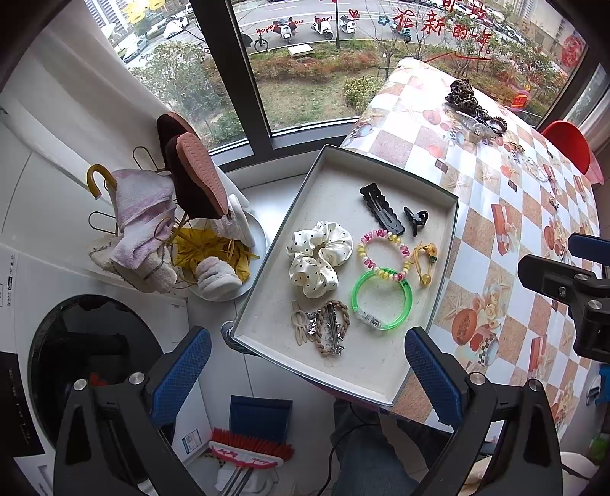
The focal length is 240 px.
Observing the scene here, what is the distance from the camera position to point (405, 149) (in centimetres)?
34.4

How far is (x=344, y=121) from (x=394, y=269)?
32.20 inches

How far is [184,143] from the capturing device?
347 millimetres

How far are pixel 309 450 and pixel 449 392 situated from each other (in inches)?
36.02

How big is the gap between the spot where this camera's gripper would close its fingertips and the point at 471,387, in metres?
0.093

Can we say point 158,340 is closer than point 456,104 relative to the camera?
No

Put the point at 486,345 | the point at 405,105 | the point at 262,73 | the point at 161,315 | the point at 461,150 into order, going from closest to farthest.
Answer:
the point at 486,345 < the point at 461,150 < the point at 405,105 < the point at 262,73 < the point at 161,315

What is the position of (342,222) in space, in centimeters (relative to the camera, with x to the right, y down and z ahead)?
(4.7, -5.2, 31.5)

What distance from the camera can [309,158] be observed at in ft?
3.009

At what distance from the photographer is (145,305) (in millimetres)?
595

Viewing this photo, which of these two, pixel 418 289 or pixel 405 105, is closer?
pixel 418 289

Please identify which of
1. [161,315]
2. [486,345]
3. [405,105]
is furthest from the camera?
[161,315]

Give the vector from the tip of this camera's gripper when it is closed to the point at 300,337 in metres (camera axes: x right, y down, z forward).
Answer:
(-0.008, 0.060, 0.150)

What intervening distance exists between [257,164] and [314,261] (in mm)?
763

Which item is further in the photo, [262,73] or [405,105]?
[262,73]

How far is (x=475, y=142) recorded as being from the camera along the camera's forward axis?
34.5 centimetres

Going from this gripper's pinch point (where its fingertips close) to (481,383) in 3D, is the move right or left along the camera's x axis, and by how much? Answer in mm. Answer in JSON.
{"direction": "right", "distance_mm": 63}

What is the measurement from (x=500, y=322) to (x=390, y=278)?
212mm

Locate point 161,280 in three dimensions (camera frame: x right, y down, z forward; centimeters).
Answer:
(-31.1, 4.3, 43.0)

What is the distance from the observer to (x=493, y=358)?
249 millimetres

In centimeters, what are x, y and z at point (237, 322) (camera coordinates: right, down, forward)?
(-8.3, 7.4, 26.6)

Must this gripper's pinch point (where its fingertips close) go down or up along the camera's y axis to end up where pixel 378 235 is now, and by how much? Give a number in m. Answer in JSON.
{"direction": "up", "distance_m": 0.067}

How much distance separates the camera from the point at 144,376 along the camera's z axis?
63 millimetres

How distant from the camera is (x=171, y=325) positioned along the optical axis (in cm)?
71.6

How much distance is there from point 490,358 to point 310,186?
37.6 centimetres

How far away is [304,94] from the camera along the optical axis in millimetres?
706

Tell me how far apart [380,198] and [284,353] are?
0.804 ft
